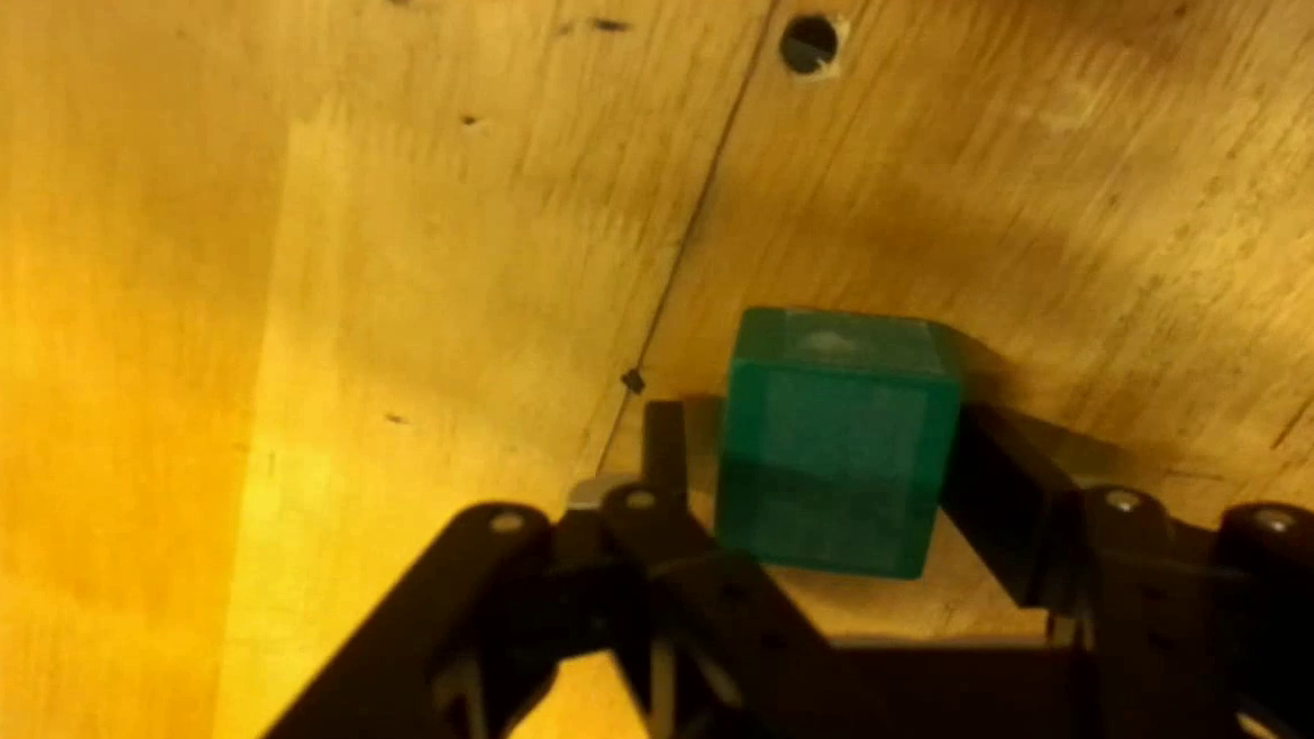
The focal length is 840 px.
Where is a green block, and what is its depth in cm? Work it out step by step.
Position in the image: (834, 456)
Edges: (823, 570), (852, 315)
Apparent span = √((852 - 823)² + (570 - 315)²) = 257 px
Physical span ≈ 4.7 cm
Distance = focal length × physical span / apparent span = 840 × 4.7 / 257 = 15.4 cm
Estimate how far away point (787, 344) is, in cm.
14.5
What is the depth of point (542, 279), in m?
0.169
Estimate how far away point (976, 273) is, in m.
0.154
